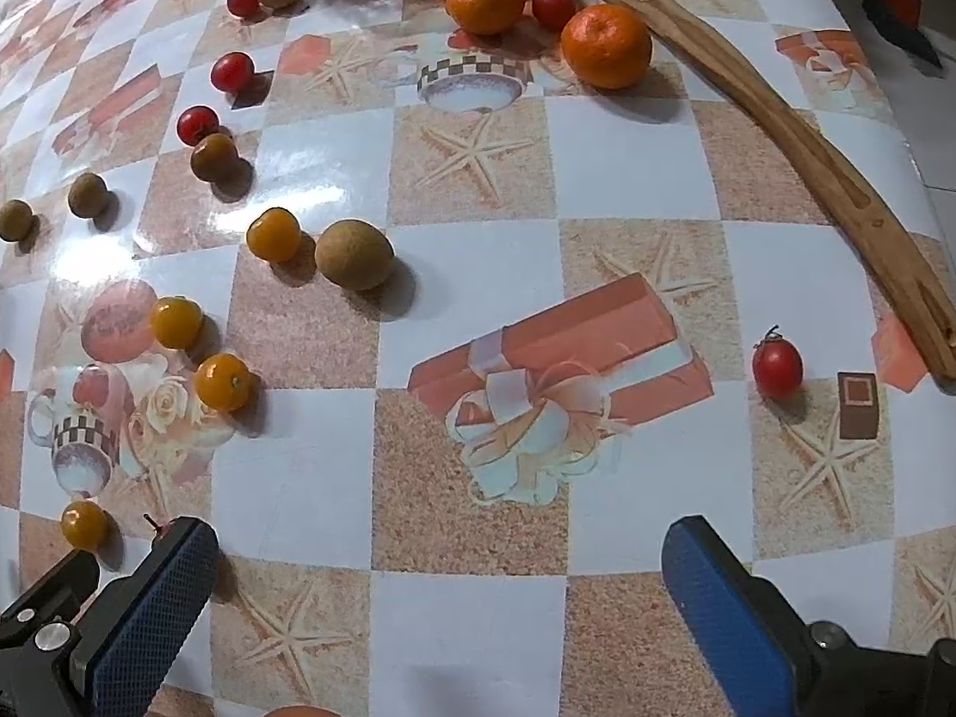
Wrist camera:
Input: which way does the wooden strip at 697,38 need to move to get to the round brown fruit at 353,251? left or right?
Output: left
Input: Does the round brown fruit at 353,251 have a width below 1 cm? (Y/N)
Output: N
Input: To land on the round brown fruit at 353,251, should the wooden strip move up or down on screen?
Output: down
